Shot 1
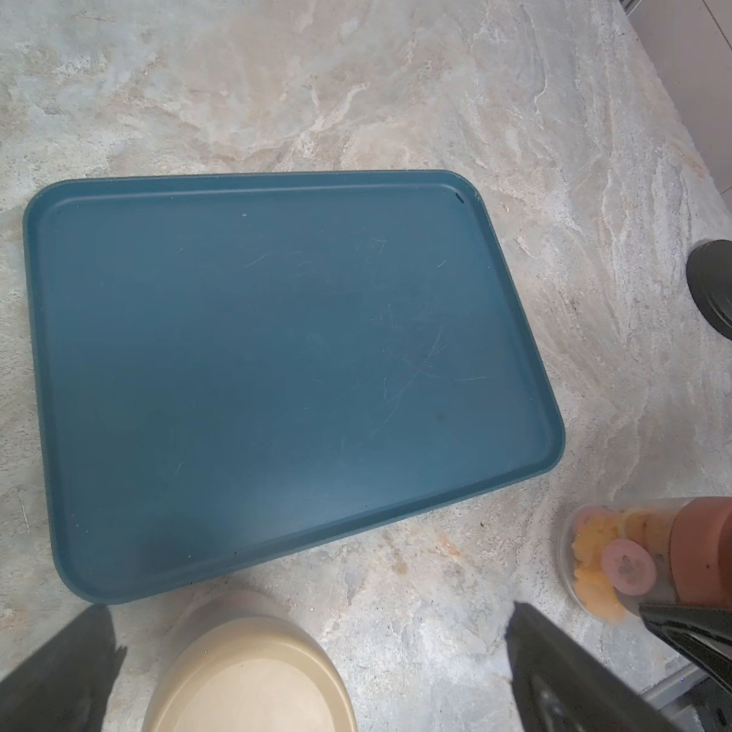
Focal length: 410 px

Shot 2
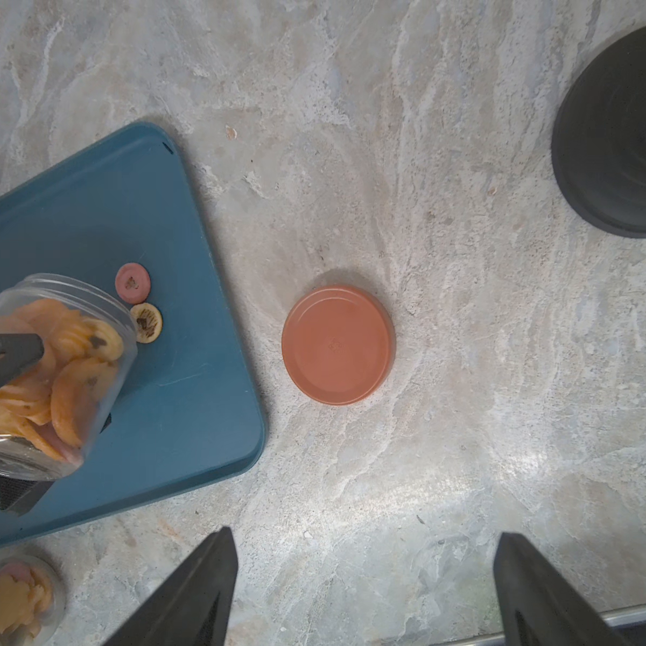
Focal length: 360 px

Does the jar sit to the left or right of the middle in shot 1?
right
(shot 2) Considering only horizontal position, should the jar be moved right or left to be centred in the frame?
right
